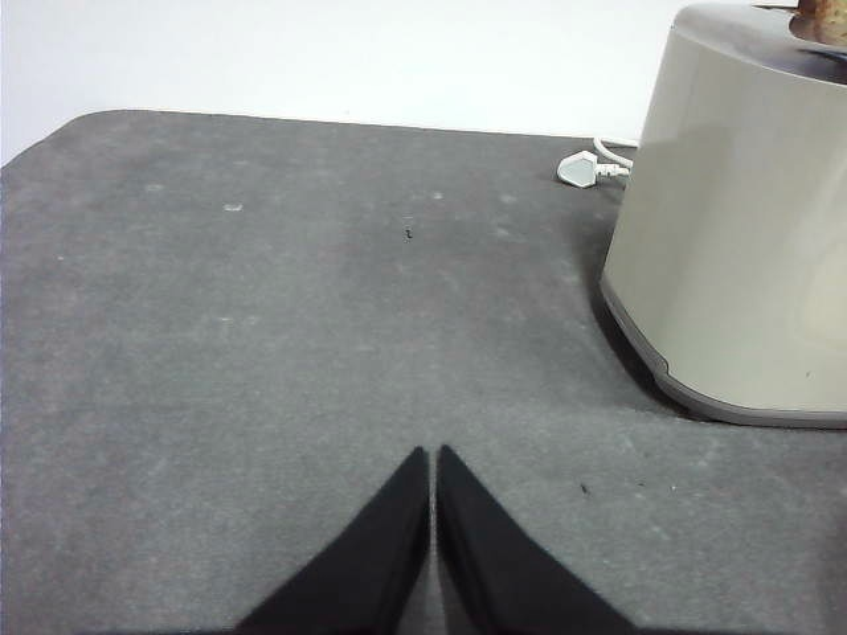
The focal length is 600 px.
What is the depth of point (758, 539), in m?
0.260
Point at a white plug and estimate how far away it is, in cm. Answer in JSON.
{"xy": [580, 168], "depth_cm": 58.7}
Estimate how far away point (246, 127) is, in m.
0.658
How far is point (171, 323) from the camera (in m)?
0.352
